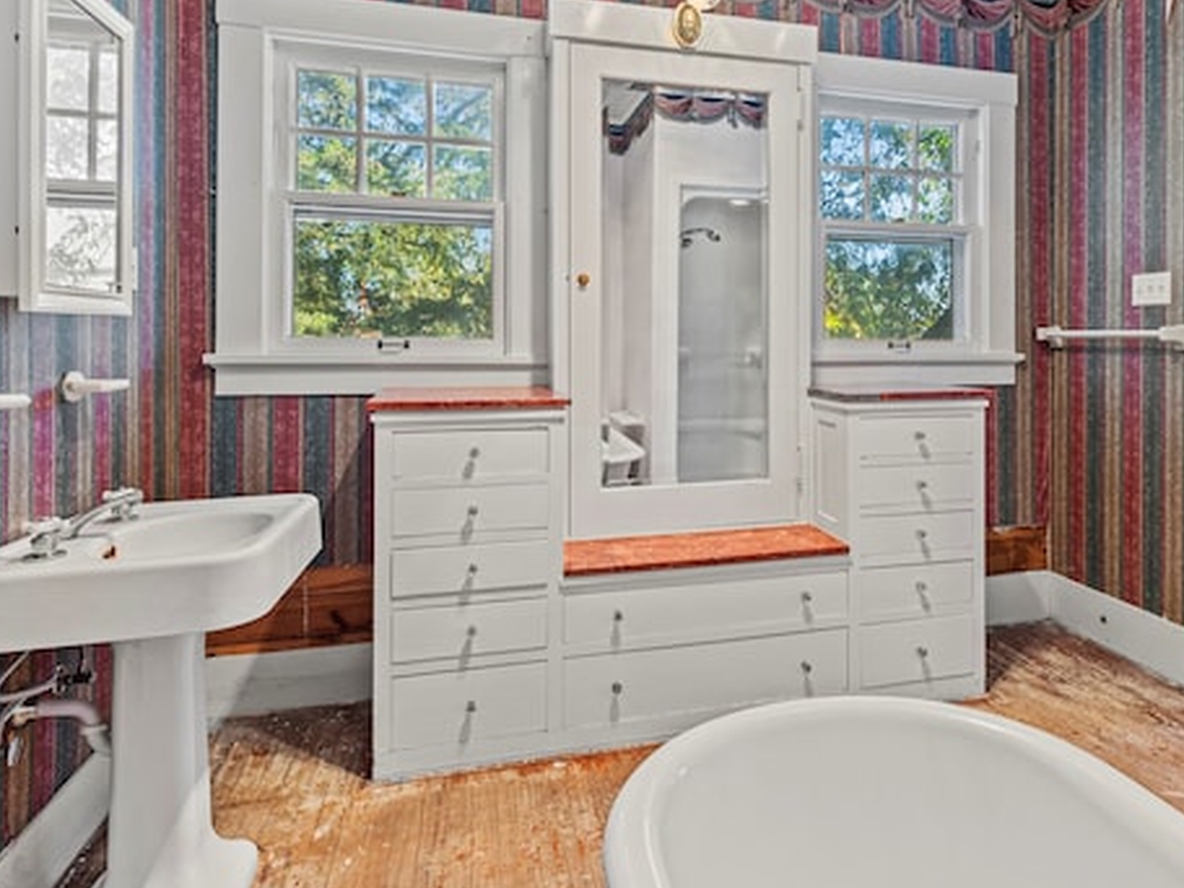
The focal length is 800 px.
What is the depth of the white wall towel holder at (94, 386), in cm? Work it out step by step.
Opposite edges: (58, 394), (130, 378)
Real span ≈ 16.6 cm
Apparent span = √((130 - 58)² + (394 - 378)²) = 74 px
Depth = focal length · real span / apparent span = 800 · 16.6 / 74 = 179.5 cm
